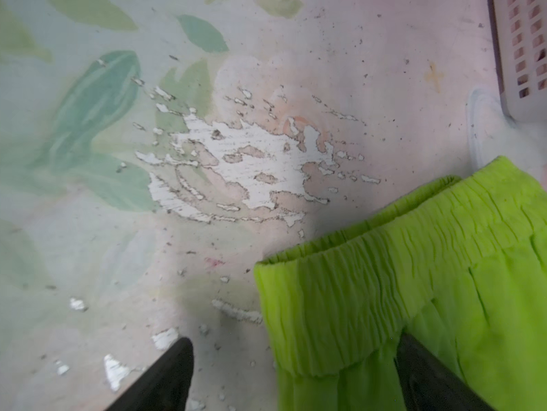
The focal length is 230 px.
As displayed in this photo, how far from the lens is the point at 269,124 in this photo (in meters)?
0.140

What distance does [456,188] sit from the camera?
14.5 centimetres

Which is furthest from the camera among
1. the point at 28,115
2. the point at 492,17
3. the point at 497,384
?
the point at 492,17

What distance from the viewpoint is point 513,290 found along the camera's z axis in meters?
0.139

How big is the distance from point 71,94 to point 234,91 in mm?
74

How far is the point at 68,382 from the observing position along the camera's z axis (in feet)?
0.351

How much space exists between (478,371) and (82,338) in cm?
22.7

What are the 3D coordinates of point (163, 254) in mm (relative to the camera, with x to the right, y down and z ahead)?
(-55, 23, 121)

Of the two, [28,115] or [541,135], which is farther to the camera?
[541,135]

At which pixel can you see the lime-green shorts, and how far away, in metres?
[437,277], 0.134 metres

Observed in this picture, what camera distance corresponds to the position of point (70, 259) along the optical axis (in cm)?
11.0

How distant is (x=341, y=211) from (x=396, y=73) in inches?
4.33

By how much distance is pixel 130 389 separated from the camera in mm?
69

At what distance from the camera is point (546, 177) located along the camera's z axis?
0.223 meters

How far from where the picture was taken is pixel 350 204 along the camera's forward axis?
0.153m

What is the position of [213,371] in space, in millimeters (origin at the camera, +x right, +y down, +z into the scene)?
(-31, 83, 123)

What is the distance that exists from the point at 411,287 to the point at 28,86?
8.21 inches

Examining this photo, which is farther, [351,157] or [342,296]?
[351,157]
